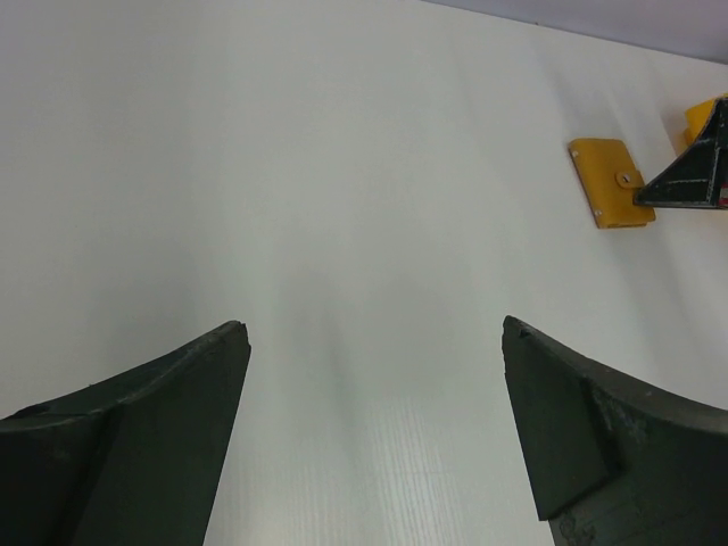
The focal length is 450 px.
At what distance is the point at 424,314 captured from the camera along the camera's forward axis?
36.5cm

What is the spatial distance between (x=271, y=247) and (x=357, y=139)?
0.14 metres

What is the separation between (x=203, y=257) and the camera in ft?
1.06

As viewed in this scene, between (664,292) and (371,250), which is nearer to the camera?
(371,250)

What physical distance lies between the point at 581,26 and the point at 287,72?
0.44 m

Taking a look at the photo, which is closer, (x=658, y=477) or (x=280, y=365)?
(x=658, y=477)

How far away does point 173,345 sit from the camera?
296mm

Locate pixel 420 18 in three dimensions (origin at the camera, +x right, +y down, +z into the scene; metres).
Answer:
(0.057, -0.286, 0.494)

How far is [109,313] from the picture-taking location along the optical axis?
0.952ft

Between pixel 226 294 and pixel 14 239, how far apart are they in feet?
0.46

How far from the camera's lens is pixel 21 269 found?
0.926ft

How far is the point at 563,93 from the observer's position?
0.53 m

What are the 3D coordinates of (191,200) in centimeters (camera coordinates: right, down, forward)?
(-13.5, -5.5, 33.4)

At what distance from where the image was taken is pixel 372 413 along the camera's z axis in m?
0.32

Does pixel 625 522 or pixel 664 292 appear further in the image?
pixel 664 292

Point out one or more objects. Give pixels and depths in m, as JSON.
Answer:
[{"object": "wallet", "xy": [611, 183], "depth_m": 0.479}]

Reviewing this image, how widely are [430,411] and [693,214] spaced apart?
0.43m

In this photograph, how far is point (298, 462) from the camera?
0.30 meters
